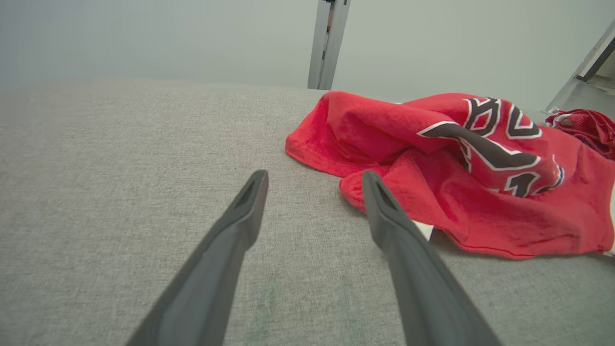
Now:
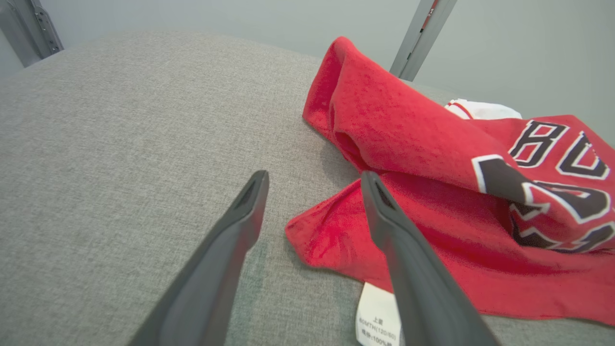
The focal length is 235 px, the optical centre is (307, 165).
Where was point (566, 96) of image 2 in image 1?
[469, 65]
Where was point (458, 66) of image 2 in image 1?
[369, 57]
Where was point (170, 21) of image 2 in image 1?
[73, 64]
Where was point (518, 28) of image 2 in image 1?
[411, 14]
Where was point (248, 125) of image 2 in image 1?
[132, 162]
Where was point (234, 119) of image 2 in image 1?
[117, 160]
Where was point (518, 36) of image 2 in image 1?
[413, 21]
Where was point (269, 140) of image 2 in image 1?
[155, 173]
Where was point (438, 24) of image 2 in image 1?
[341, 23]
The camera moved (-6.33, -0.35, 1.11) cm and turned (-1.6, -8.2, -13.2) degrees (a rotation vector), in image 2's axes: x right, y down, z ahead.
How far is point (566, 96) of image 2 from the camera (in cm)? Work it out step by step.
Same point in image 1: (469, 65)
Lens distortion: too large to triangulate
Depth by eye ≈ 62.9 cm
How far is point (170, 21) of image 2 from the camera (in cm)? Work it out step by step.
Same point in image 1: (73, 64)
Lens distortion: too large to triangulate
Depth by eye ≈ 59.8 cm
